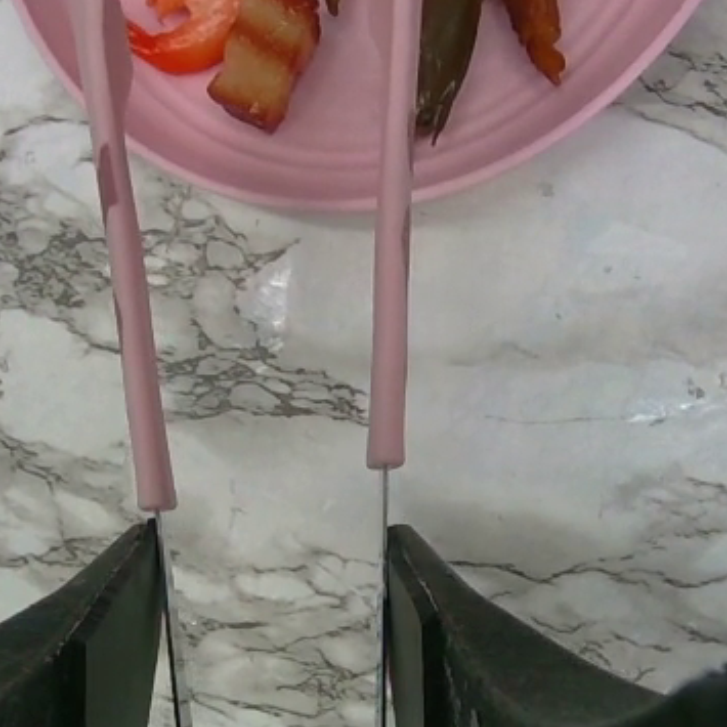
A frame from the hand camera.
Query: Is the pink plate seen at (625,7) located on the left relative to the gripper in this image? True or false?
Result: False.
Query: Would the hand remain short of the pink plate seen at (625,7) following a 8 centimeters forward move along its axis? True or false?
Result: True.
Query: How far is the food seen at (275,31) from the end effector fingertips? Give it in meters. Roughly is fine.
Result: Around 0.14 meters.
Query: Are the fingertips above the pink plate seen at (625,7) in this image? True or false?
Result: False.
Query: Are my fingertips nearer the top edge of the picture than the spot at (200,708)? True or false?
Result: True.
